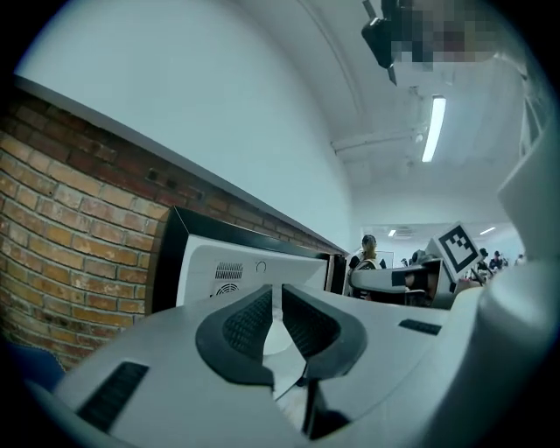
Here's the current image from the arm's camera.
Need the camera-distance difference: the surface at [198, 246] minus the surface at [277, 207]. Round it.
approx. -57 cm
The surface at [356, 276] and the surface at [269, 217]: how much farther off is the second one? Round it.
approx. 64 cm
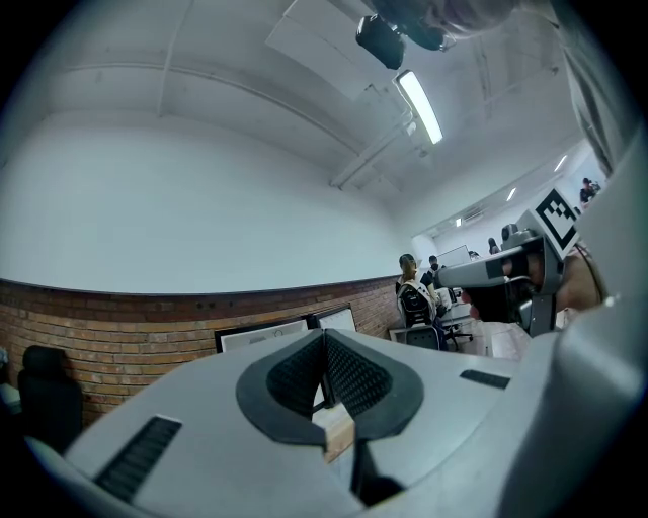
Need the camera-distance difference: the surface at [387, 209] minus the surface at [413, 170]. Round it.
approx. 66 cm
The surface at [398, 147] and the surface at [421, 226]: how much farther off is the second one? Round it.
approx. 86 cm
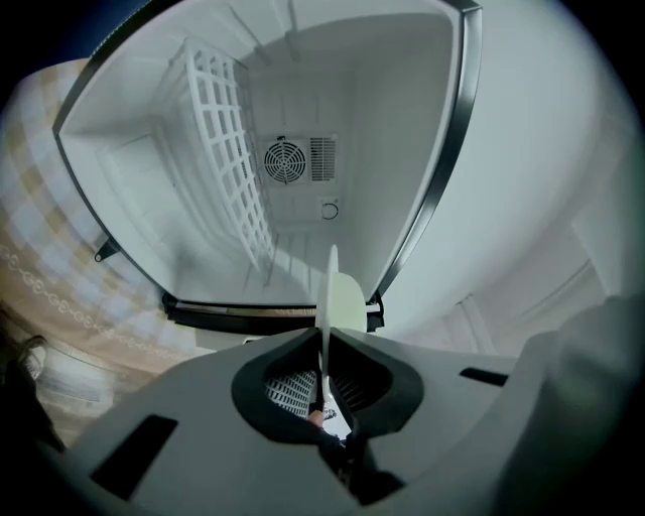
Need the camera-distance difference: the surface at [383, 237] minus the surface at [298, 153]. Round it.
approx. -6 cm
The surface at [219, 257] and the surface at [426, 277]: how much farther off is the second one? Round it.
approx. 52 cm
